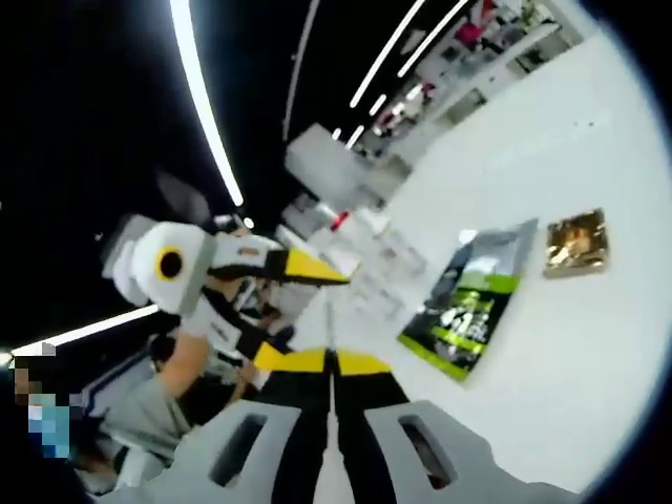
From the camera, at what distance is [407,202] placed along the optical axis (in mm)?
600

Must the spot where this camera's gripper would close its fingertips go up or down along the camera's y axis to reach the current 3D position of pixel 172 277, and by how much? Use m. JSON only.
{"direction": "up", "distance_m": 0.035}

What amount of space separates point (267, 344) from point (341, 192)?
14.173ft

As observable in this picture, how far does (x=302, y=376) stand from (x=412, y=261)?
23.5 cm

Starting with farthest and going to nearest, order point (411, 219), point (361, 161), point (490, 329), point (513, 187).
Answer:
point (361, 161), point (411, 219), point (513, 187), point (490, 329)

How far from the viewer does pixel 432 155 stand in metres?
0.74

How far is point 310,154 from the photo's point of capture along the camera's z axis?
4.24 metres

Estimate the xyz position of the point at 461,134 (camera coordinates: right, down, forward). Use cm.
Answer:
(43.2, -39.7, 58.7)

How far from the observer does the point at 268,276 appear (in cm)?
17.2

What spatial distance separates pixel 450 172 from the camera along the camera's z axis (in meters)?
0.45

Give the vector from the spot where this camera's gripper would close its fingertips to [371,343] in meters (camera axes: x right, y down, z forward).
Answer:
(0.037, 0.061, 0.138)

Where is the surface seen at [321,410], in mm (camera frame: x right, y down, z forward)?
(-4, 52, 61)

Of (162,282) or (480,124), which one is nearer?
(162,282)

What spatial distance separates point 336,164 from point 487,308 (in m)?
4.47

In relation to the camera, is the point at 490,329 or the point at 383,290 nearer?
the point at 490,329

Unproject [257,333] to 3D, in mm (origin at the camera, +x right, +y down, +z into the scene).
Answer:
(-58, 62, 158)

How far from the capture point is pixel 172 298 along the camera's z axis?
0.15m

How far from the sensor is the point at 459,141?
0.56m

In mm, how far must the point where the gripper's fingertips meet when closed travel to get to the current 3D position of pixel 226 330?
103

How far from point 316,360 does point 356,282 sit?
166mm

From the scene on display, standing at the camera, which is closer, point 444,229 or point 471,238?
point 471,238

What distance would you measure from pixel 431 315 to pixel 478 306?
5.8 cm

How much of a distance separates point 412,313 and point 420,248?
0.442 feet

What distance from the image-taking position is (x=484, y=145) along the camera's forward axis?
1.214 feet

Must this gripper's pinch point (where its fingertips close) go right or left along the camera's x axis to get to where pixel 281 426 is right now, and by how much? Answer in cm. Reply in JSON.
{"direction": "left", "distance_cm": 2.6}

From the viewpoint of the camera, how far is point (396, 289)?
318mm

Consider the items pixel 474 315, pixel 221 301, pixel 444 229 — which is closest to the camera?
pixel 474 315
